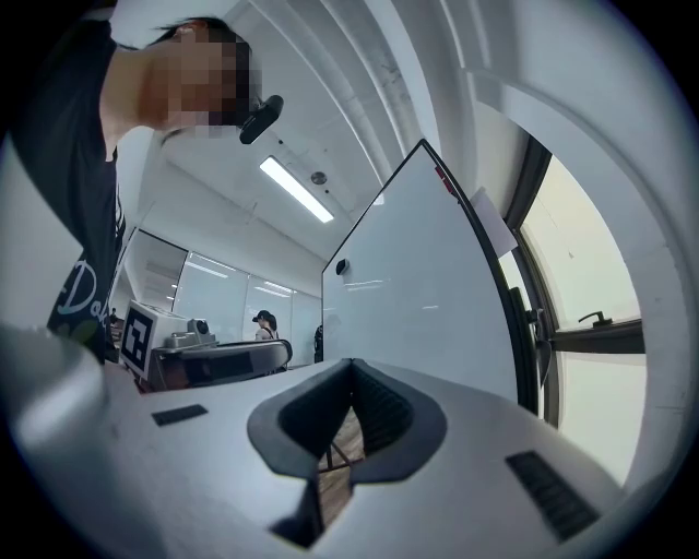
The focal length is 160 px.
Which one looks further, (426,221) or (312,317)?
(312,317)

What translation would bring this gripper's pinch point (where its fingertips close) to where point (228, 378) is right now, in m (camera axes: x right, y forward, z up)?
(-0.103, 0.007, -0.036)

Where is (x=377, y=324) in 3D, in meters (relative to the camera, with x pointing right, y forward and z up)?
(0.098, 0.623, -0.180)

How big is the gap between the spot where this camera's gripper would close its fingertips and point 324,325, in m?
1.156

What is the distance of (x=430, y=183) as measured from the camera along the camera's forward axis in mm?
436

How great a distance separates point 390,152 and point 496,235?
2257mm

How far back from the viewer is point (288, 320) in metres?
3.265

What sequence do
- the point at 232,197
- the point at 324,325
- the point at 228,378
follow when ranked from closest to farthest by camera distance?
the point at 228,378
the point at 324,325
the point at 232,197

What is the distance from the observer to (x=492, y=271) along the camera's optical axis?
27.5 cm

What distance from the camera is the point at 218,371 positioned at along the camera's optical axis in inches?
4.31

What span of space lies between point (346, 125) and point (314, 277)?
3224 mm

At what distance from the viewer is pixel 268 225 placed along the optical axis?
10.453 ft

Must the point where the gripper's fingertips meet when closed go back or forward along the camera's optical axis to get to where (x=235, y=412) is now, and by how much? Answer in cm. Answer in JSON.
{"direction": "back", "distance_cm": 6.6}

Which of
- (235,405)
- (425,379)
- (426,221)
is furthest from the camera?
(426,221)

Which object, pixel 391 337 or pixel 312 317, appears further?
pixel 312 317

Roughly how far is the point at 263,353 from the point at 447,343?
38.7 centimetres

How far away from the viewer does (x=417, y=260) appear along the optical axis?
471 mm

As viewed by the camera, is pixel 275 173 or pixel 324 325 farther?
pixel 275 173

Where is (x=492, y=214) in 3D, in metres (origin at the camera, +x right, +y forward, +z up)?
(0.311, 0.288, 0.143)

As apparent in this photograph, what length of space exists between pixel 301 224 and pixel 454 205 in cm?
323.7

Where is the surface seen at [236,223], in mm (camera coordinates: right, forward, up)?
(-2150, 2617, 1031)

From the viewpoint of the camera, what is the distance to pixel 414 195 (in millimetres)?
498

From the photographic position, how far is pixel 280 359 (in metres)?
0.146

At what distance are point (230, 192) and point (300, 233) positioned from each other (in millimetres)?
1594

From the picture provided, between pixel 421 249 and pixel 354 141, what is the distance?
6.953ft

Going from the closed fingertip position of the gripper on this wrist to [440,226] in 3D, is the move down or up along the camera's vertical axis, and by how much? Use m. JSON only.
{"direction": "up", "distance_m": 0.193}

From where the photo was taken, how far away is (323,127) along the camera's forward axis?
5.137 ft
